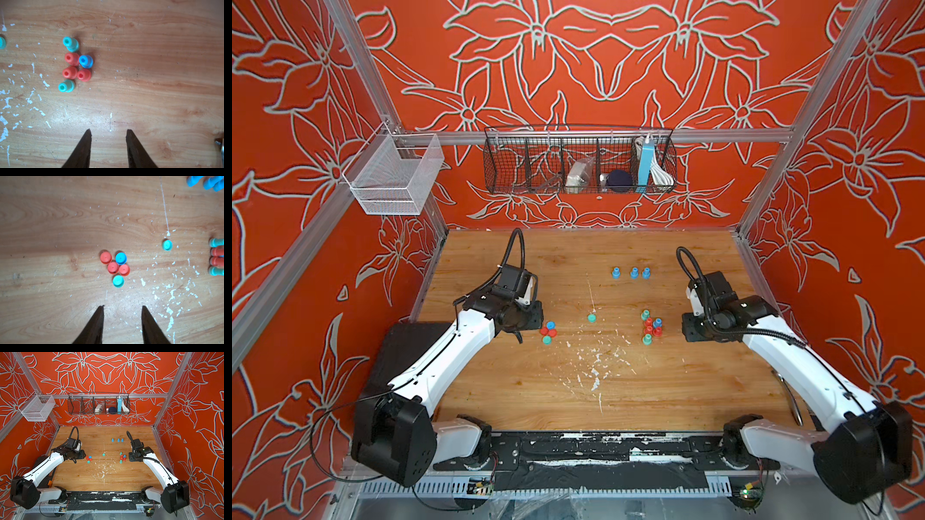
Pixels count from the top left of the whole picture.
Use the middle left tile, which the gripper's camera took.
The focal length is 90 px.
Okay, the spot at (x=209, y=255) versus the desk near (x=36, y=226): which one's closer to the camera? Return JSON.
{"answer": "desk near (x=36, y=226)"}

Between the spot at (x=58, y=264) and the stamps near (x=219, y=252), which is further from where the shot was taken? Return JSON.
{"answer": "stamps near (x=219, y=252)"}

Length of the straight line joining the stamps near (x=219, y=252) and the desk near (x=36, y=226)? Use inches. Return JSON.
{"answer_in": 18.1}

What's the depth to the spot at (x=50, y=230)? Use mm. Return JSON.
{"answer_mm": 200}

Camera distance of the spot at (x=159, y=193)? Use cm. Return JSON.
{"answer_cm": 23.1}

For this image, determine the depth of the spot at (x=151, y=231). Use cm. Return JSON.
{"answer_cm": 23.1}

